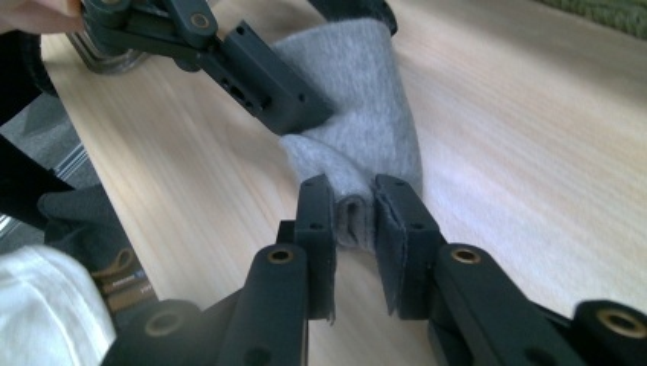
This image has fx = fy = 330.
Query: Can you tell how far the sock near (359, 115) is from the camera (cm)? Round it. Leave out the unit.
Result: 10
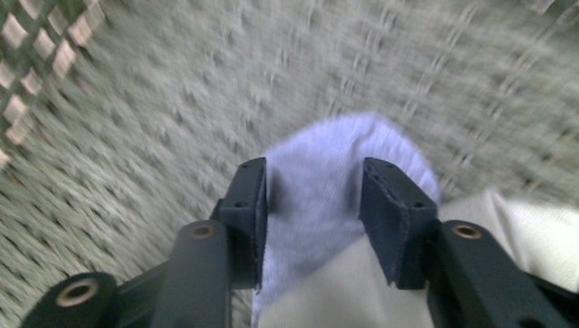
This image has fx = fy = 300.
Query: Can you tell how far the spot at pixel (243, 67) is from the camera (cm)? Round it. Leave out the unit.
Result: 12
